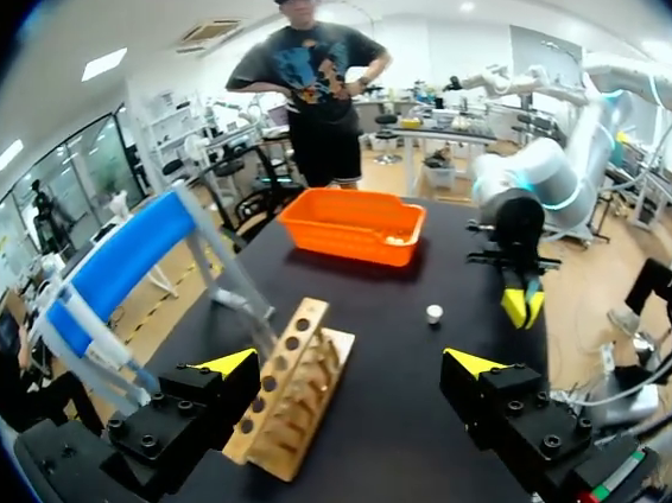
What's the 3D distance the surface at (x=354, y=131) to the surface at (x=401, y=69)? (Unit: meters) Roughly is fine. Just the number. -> 3.9
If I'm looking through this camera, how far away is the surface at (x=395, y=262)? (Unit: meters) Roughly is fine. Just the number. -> 0.5
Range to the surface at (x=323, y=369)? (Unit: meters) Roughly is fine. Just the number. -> 0.3
